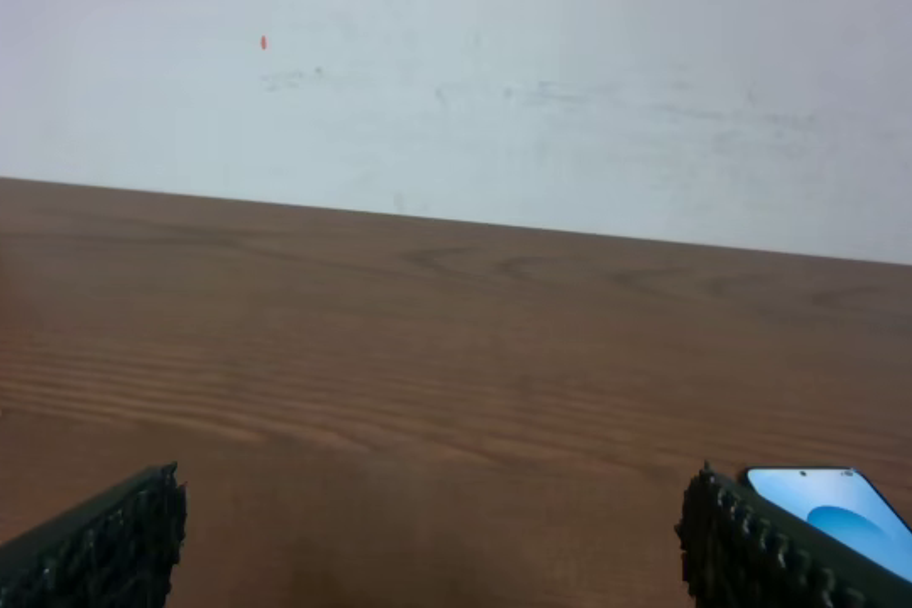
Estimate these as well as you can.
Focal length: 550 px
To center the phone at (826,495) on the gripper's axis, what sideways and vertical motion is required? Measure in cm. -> 21.8 cm to the right; 15.8 cm down.
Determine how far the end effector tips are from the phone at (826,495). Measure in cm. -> 31.2 cm.
